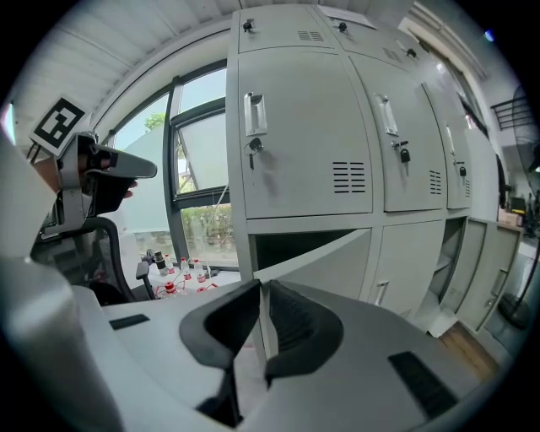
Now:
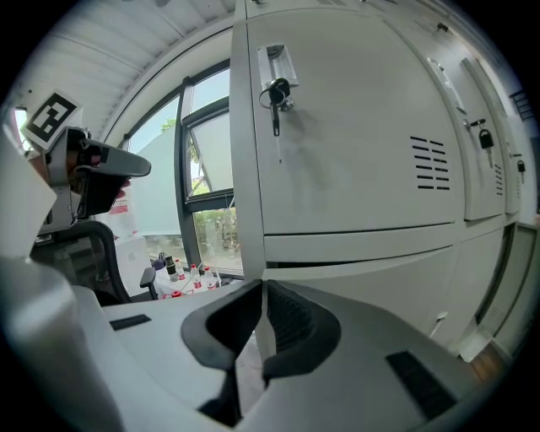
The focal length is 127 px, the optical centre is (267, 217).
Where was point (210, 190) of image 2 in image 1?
[196, 188]
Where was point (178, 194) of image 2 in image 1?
[166, 192]
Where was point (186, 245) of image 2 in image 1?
[174, 241]
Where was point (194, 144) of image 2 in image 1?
[181, 144]
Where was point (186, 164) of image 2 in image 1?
[174, 163]
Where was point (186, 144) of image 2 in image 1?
[174, 144]
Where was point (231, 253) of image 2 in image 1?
[217, 248]
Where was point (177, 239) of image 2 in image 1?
[162, 236]
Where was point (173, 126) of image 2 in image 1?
[161, 124]
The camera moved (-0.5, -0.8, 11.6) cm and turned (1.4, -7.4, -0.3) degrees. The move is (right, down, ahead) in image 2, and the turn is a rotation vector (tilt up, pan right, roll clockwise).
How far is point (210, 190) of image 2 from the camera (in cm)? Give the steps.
Match in image 1: (196, 188)
Lens distortion: too large to triangulate
Depth by eye ~ 105.1 cm
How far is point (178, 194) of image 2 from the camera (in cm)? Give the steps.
Match in image 1: (166, 192)
Lens distortion: too large to triangulate
Depth by eye ~ 96.3 cm
